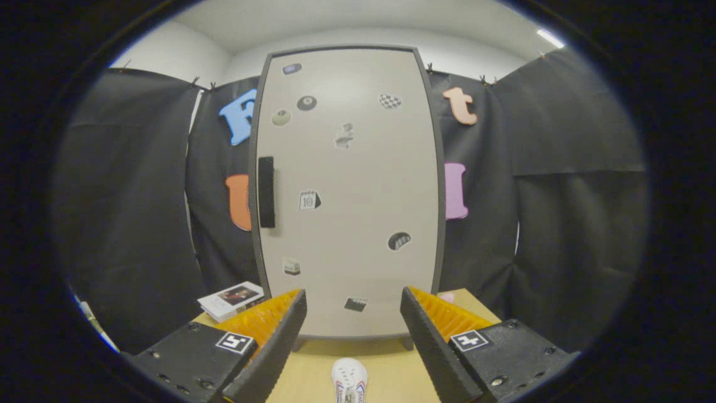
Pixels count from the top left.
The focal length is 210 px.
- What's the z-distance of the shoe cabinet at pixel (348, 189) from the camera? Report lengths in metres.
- 0.362 metres.
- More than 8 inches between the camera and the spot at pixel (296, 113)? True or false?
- True.
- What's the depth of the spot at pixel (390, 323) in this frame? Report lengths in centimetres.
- 36.7 centimetres.
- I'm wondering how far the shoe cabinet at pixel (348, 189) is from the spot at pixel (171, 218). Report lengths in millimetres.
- 1146 millimetres.
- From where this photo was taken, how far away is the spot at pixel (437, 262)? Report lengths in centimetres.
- 36.1 centimetres.
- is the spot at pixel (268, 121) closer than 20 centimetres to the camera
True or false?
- False.
